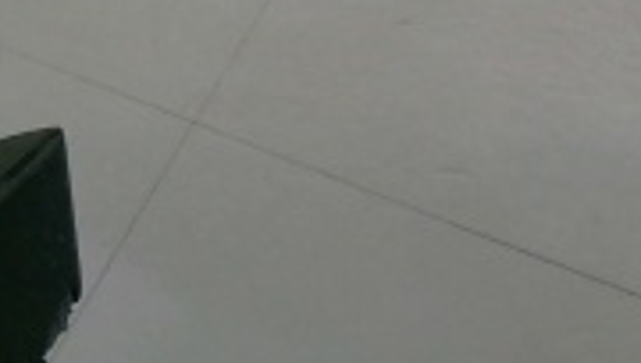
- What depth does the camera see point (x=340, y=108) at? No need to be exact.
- Depth: 22 cm.
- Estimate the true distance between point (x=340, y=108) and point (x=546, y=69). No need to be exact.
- 6 cm
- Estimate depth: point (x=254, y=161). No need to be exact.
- Point (x=254, y=161) sits about 21 cm away.
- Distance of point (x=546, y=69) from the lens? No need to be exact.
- 21 cm from the camera.
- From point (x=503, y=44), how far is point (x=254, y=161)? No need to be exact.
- It's about 8 cm.
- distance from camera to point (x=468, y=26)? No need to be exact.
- Its depth is about 22 cm.
